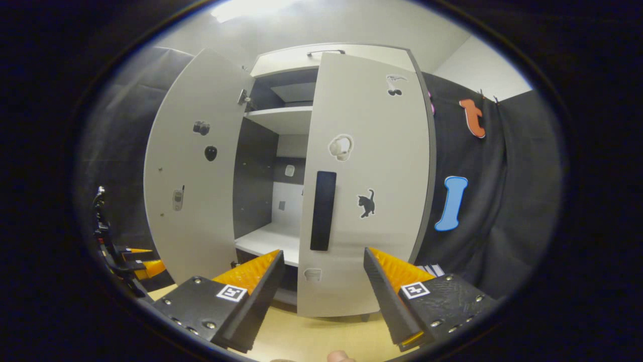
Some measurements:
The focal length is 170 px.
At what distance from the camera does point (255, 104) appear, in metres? 0.434 metres
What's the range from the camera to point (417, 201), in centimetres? 29.4 centimetres
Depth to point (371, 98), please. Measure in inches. 11.6 inches
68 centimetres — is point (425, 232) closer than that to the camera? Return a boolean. True
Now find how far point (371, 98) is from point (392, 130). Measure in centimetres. 9.7 centimetres
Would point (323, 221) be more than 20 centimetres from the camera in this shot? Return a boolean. True
